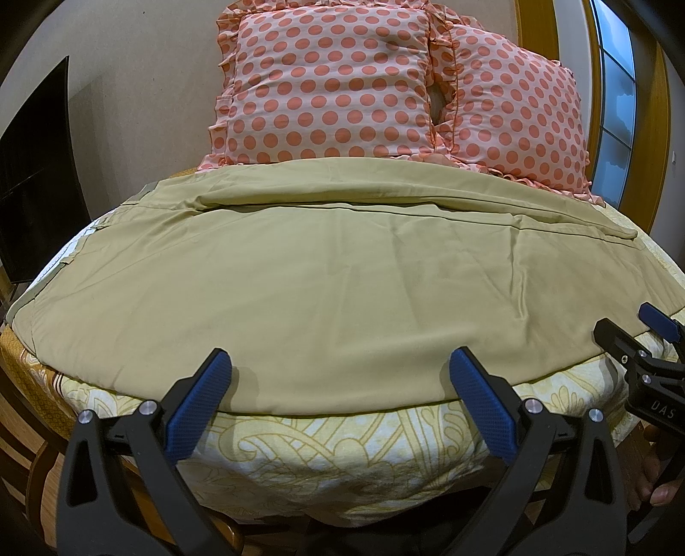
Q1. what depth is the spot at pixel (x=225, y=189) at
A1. 25.0 cm.

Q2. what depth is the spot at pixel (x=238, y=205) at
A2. 25.2 cm.

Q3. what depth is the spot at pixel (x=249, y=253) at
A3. 18.3 cm.

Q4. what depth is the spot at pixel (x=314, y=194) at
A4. 24.8 cm.

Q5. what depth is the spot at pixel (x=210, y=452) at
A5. 7.8 cm.

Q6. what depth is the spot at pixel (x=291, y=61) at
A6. 35.3 cm.

